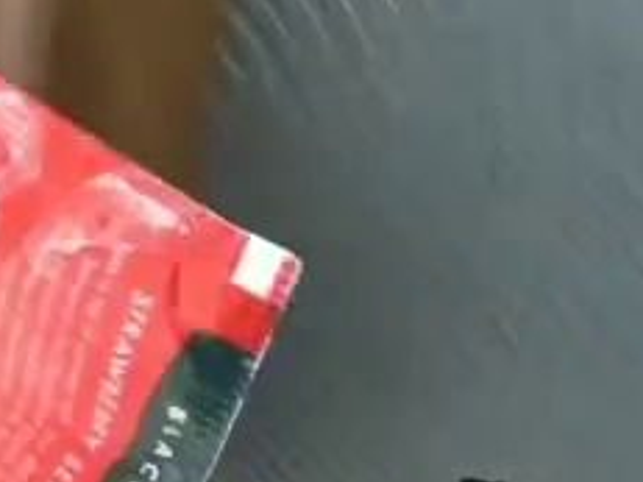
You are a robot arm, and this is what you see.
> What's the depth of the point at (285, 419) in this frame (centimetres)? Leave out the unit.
16.3
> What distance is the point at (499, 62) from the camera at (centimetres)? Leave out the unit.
14.4
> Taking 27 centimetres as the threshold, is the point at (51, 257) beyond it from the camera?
no
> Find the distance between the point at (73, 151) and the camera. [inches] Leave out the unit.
4.5
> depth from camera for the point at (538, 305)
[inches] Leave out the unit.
5.7
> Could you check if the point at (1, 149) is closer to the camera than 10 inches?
yes
